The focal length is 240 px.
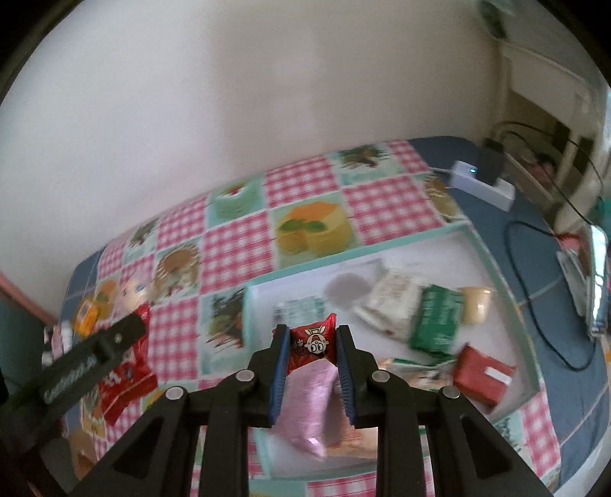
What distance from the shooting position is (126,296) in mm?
297

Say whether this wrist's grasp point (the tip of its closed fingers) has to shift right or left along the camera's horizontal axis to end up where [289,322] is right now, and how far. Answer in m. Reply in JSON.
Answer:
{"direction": "left", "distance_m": 0.021}

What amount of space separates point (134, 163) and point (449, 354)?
610 millimetres

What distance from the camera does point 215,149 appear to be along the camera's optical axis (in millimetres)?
385

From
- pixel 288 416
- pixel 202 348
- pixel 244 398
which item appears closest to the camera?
pixel 244 398

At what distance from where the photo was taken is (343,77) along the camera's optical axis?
0.30m

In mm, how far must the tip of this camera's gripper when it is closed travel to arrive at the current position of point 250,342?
131

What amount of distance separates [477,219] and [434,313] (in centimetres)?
18.8

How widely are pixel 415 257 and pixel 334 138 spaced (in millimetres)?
285

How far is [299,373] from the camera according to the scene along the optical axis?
0.19 metres

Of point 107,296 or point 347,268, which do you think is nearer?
point 347,268

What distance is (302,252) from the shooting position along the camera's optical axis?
313 millimetres

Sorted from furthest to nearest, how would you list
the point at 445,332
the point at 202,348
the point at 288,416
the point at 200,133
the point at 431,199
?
the point at 200,133 → the point at 431,199 → the point at 202,348 → the point at 445,332 → the point at 288,416

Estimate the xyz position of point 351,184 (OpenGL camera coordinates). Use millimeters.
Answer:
(67, 136, -358)

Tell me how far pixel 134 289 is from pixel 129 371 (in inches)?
10.53

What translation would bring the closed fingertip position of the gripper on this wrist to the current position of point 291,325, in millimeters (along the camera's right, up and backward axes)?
(-19, -20, -102)

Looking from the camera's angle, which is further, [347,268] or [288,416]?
[347,268]

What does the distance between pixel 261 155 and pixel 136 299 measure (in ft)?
1.13

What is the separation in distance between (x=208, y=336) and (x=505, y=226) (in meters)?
0.45

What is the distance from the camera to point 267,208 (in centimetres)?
36.7

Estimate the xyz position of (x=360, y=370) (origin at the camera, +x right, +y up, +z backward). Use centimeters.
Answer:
(1.9, -3.7, -8.0)

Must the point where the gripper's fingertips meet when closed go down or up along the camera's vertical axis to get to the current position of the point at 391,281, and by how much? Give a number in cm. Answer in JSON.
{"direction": "up", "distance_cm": 2.3}

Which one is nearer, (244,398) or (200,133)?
(244,398)

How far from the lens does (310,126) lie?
0.38m

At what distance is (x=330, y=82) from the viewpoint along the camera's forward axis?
312 mm

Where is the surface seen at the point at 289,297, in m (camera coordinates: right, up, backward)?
(-0.023, -0.033, -0.278)

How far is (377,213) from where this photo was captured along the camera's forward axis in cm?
32.0
